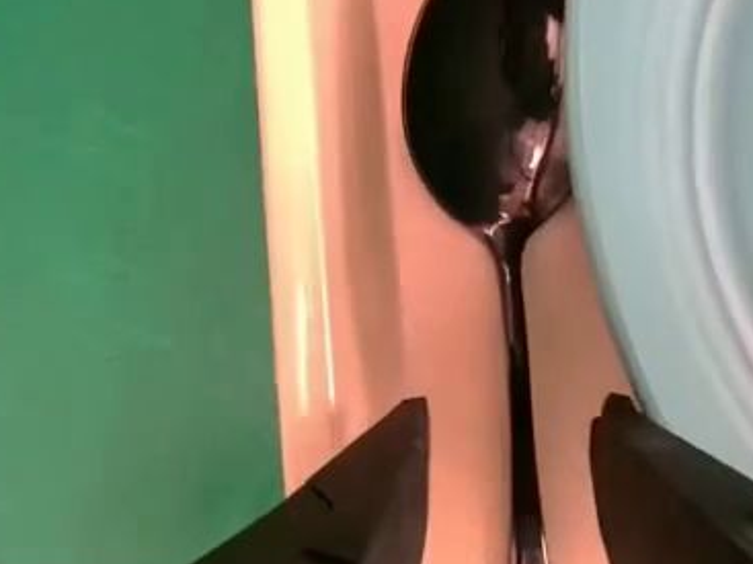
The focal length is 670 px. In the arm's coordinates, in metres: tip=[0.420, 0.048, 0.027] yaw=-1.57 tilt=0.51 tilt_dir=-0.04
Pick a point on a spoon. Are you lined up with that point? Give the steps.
Spoon: pixel (477, 101)
Going straight down, the gripper lands at: (516, 430)
Offset right in the image ≈ -0.008 m
Offset up in the image ≈ 0.061 m
Image right, in the arm's axes = (cos(yaw), sin(yaw)) = (cos(-1.57), sin(-1.57)) = (0.001, -1.000)
Image up, in the arm's axes = (-sin(yaw), cos(yaw)) = (1.000, 0.001)
Move = offset right × image right + offset up × image up = -0.008 × (0.001, -1.000) + 0.061 × (1.000, 0.001) = (0.061, 0.008) m
Target = tip + move = (0.420, 0.048) + (0.061, 0.008) = (0.481, 0.056) m
Length of the move = √(0.061² + 0.008²) = 0.062 m
Lined up (within 0.02 m)? 0.062 ≥ 0.02, so no
